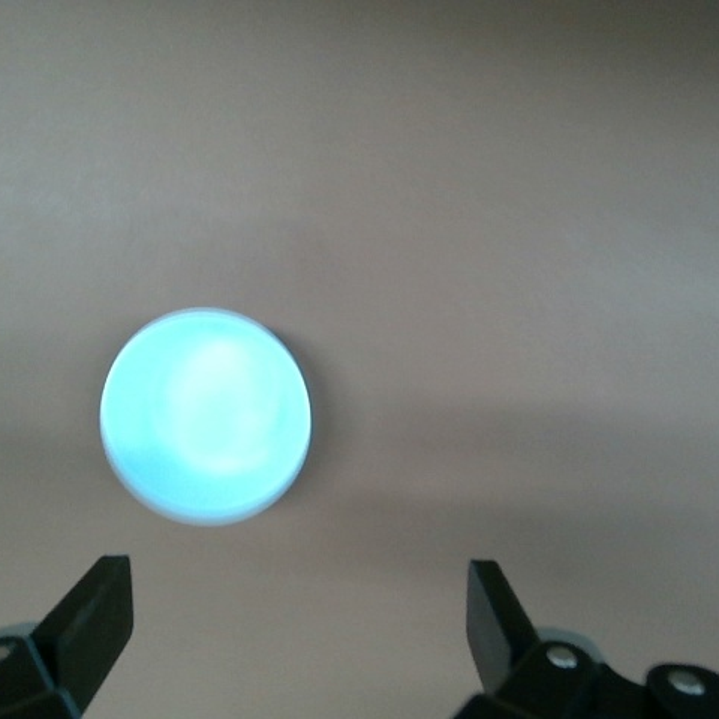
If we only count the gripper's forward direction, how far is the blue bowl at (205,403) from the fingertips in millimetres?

210 mm

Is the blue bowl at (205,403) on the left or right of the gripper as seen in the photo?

left

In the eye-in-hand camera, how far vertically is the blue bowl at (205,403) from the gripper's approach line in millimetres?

up by 9 mm

